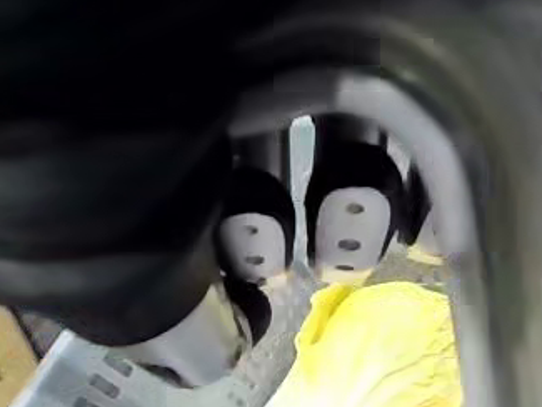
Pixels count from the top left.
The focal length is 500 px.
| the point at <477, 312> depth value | 0.062 meters |
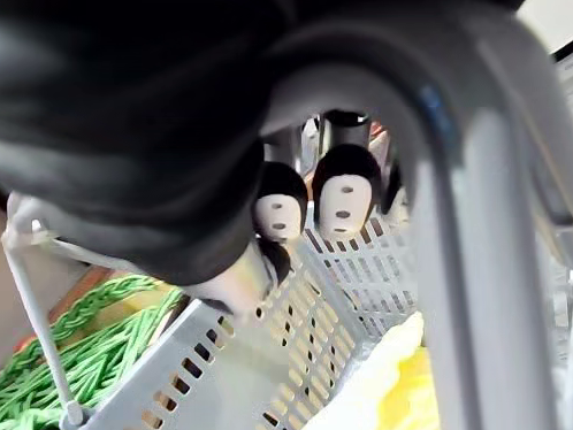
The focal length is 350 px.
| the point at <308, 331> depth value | 0.341 meters |
